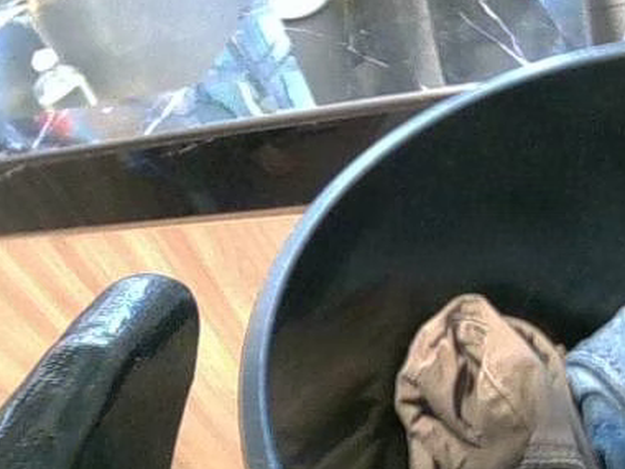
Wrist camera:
Of the point at 484,104 and the point at 186,325, the one in front from the camera's view is the point at 186,325.
The point at 37,387 has a depth from the camera of 67 millimeters.
The scene depth at the point at 454,102 is 285 millimeters.
From the lens, the point at 117,297 is about 90 millimeters away.
The distance from the camera to the point at 109,252 is 763 millimeters.
